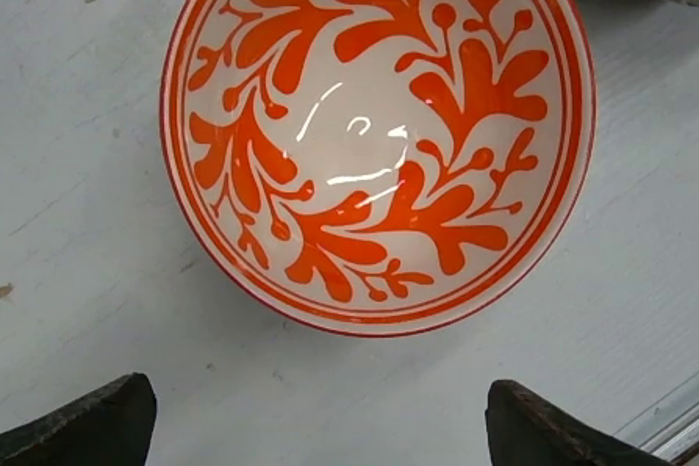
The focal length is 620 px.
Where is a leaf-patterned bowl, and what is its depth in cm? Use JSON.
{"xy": [376, 119], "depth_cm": 20.6}
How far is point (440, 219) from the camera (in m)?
0.201
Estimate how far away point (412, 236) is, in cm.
20.3
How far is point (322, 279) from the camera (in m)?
0.187
